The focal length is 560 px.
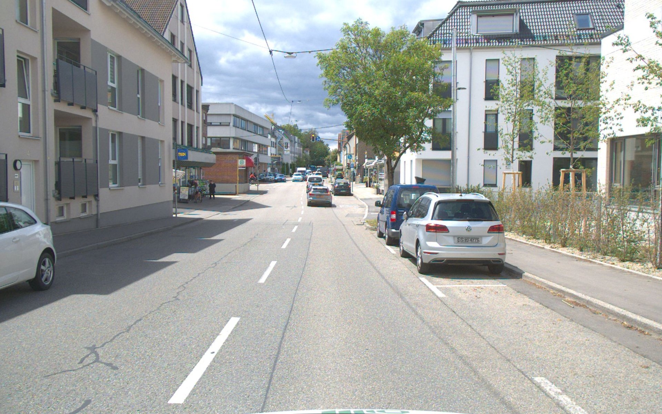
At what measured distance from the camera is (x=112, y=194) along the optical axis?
70.4 feet

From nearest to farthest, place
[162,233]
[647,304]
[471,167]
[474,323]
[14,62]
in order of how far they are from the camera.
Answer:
[474,323], [647,304], [14,62], [162,233], [471,167]

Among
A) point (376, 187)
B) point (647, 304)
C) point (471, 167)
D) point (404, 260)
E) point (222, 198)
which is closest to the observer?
point (647, 304)

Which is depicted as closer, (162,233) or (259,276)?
(259,276)

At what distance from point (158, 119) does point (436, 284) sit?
2095cm

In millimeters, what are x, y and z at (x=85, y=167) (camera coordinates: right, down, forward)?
(-8411, -1169, 18660)

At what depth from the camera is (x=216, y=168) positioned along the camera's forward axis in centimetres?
5965

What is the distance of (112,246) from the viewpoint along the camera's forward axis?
16160mm

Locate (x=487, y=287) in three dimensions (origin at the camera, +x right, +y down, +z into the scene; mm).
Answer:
(2626, 1389, 9713)

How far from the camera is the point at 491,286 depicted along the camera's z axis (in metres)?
9.75

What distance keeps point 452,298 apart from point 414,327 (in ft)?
6.48

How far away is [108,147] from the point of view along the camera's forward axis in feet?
68.5

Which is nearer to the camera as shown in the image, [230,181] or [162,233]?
[162,233]

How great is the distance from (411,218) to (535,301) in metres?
5.12

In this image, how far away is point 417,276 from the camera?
11.0m

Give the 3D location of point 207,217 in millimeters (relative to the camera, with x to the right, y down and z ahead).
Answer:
(-7132, 719, 30758)

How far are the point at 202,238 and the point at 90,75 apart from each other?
6.86 metres

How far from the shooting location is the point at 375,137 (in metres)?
22.6

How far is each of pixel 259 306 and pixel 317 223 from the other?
728 inches

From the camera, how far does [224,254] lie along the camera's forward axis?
1377 centimetres

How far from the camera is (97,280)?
9.87m

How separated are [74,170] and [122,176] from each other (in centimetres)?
503
